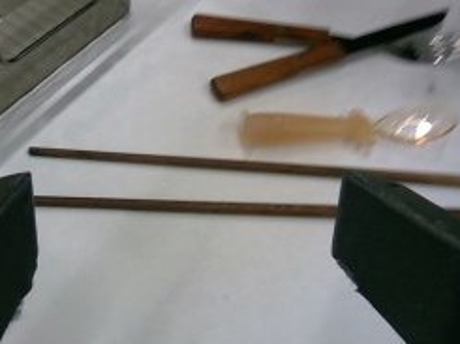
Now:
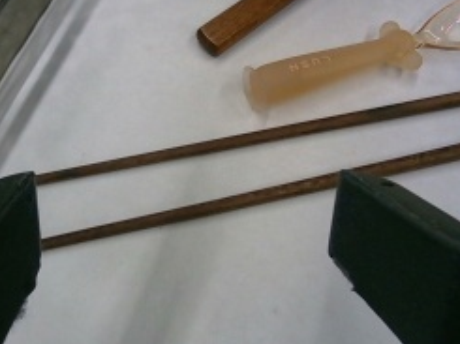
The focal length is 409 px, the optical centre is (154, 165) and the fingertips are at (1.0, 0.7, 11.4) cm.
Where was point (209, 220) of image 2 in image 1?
[188, 216]
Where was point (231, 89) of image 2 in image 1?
[228, 127]
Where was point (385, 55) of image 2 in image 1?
[349, 130]
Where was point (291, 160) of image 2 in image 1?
[263, 188]
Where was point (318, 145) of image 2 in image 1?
[286, 183]
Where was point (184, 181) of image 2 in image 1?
[176, 182]
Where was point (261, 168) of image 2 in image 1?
[239, 188]
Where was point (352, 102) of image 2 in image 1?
[318, 159]
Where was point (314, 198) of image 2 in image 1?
[273, 219]
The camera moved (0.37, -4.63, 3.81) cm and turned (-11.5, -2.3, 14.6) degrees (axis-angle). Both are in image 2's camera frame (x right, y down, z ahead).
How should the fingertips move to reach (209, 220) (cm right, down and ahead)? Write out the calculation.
Same point in image 1: (188, 216)
Lens distortion: small
With the camera's turn undone = (188, 216) rotated by (11.5, 2.3, -14.6) degrees = (206, 122)
Shift in y = 122 - 220 = -98 px
Pixels from centre = 122 - 165 = -43 px
Depth = (focal length * move down - pixels from centre * move ahead) / shift = (409 * (-4.63) - (-43) * 3.81) / (-98) = (-1893.67 - (-163.83)) / (-98) = -1729.84 / (-98) = 17.7 cm
Right of the camera = (x - centre x) * depth / focal length = (209 - 154) * 17.7 / 409 = 2.4 cm
Down from the camera = (y - centre y) * depth / focal length = (220 - 165) * 17.7 / 409 = 2.4 cm
From the fingertips = (right, down, depth) - fingertips = (2.4, 2.4, 17.7) - (1.0, 0.7, 11.4) = (1.4, 1.7, 6.3) cm
Is that point where the fingertips would close? no
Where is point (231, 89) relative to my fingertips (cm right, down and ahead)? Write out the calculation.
Same point in image 1: (228, 127)
Lens distortion: small
With the camera's turn undone = (228, 127) rotated by (11.5, 2.3, -14.6) degrees = (225, 21)
Shift in y = 21 - 89 = -68 px
Pixels from centre = 21 - 165 = -144 px
Depth = (focal length * move down - pixels from centre * move ahead) / shift = (409 * (-4.63) - (-144) * 3.81) / (-68) = (-1893.67 - (-548.64)) / (-68) = -1345.03 / (-68) = 19.8 cm
Right of the camera = (x - centre x) * depth / focal length = (231 - 154) * 19.8 / 409 = 3.7 cm
Down from the camera = (y - centre y) * depth / focal length = (89 - 165) * 19.8 / 409 = -3.7 cm
From the fingertips = (right, down, depth) - fingertips = (3.7, -3.7, 19.8) - (1.0, 0.7, 11.4) = (2.7, -4.4, 8.4) cm
Is that point where the fingertips would close? no
